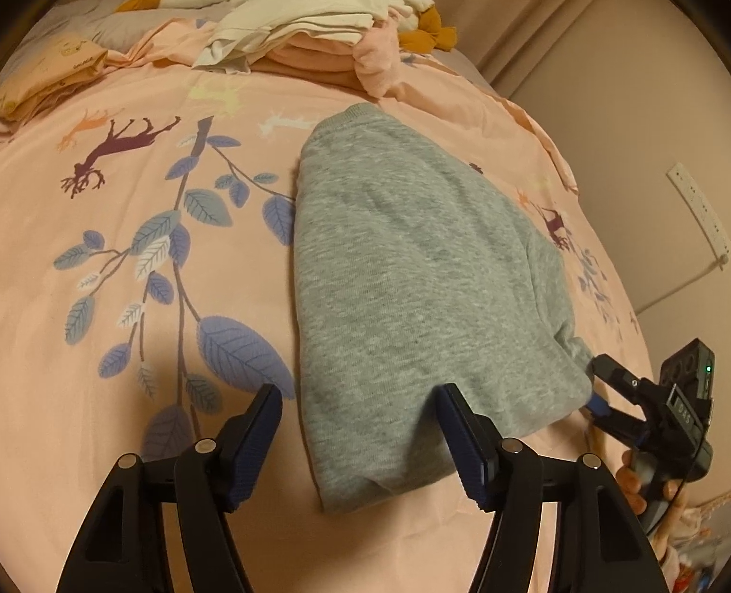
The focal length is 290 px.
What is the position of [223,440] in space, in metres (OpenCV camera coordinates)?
(-0.042, 0.042, 0.071)

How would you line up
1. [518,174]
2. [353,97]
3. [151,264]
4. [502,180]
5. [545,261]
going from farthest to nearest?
[518,174] > [502,180] > [353,97] > [545,261] > [151,264]

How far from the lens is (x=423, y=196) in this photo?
172 millimetres

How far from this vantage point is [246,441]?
0.07 m

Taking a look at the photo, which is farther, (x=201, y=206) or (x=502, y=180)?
(x=502, y=180)

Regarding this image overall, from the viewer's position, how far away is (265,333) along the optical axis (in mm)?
143

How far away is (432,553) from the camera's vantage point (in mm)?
110

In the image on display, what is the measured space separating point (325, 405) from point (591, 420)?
0.30 m

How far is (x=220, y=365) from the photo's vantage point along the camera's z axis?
124 millimetres

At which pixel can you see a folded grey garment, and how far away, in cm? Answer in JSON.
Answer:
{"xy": [412, 297], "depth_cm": 13.5}

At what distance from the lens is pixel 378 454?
10.7cm

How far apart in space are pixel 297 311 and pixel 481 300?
105 mm

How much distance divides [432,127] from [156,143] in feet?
1.23

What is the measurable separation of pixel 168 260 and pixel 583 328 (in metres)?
0.44

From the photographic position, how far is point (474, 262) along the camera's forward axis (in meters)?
0.17

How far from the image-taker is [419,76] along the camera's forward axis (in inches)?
15.91

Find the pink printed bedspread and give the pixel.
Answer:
[81,320]

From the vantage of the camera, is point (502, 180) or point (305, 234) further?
point (502, 180)

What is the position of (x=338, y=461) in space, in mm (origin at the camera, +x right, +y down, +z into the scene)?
(-11, 69, 108)

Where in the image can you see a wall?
[649,131]
